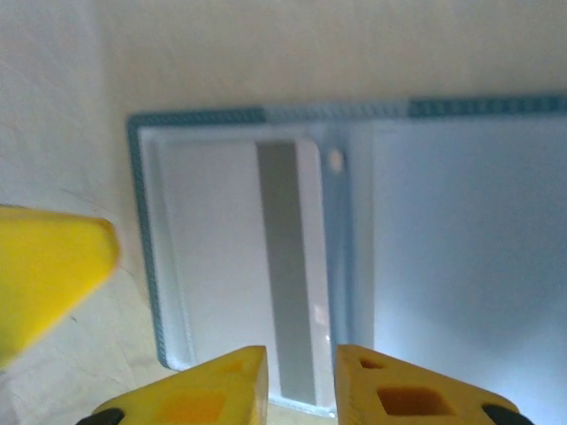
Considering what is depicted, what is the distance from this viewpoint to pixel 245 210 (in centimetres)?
12.3

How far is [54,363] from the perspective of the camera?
0.231m

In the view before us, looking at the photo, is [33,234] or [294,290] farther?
[294,290]

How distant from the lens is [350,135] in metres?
0.105

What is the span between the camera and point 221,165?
0.408 ft

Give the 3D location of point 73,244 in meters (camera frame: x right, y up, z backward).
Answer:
(-0.054, -0.008, -0.103)

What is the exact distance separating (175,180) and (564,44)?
0.369ft

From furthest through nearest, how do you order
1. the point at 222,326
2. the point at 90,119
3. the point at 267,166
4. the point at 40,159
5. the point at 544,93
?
the point at 40,159, the point at 90,119, the point at 222,326, the point at 267,166, the point at 544,93

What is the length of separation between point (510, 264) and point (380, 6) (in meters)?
0.071

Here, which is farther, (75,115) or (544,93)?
(75,115)

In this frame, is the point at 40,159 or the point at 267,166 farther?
the point at 40,159

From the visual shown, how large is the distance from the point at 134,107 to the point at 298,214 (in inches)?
3.18

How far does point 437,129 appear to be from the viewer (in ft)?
0.317

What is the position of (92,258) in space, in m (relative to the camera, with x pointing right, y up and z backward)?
(-0.052, -0.013, -0.108)

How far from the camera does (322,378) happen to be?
0.124 meters

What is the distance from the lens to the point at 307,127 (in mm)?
114

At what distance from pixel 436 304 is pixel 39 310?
9.7 centimetres

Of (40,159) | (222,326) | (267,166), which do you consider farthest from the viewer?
(40,159)

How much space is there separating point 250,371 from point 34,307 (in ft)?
0.177

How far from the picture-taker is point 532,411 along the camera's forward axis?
9.6cm

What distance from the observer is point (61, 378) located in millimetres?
232

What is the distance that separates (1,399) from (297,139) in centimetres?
30.8

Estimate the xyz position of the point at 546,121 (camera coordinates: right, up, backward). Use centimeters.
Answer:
(5.9, 2.0, -8.6)
